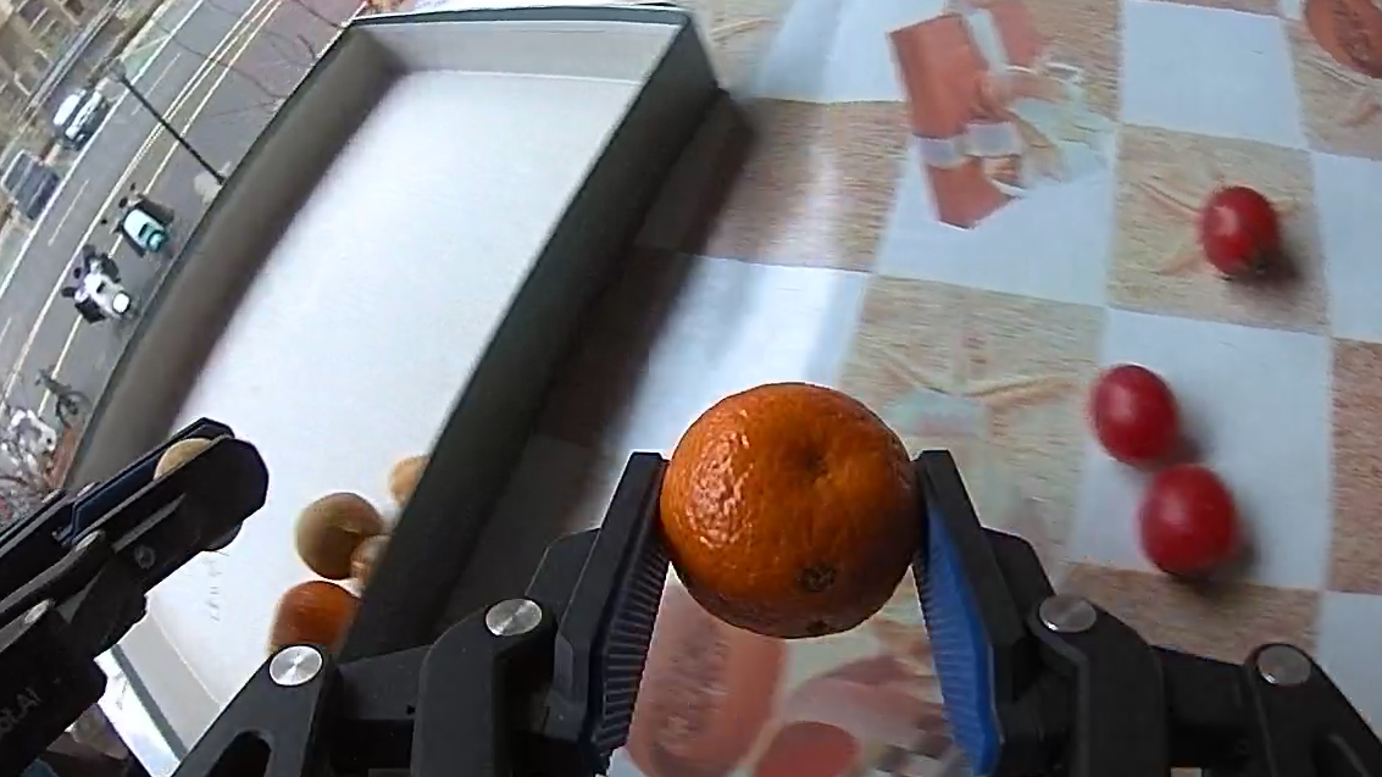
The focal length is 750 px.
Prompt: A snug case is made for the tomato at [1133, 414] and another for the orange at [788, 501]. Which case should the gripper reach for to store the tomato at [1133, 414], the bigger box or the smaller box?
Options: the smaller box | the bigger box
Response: the smaller box

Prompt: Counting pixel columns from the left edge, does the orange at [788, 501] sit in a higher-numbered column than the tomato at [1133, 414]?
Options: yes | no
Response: no

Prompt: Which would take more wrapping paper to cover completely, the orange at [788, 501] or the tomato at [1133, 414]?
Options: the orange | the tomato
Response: the orange

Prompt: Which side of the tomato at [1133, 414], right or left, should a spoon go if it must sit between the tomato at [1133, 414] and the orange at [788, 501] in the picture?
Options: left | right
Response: left

